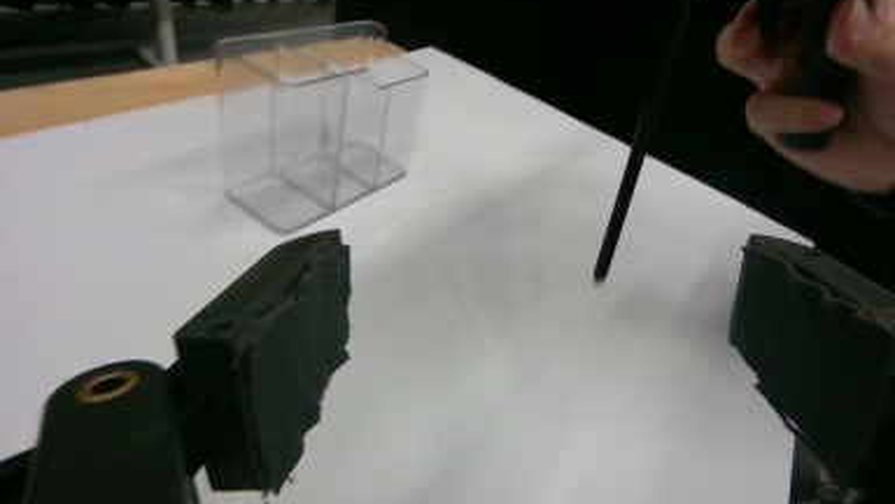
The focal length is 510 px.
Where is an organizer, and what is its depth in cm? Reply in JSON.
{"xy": [320, 87], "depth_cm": 28.0}
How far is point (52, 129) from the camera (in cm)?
34.0
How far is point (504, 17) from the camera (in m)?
1.01
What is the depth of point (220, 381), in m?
0.06
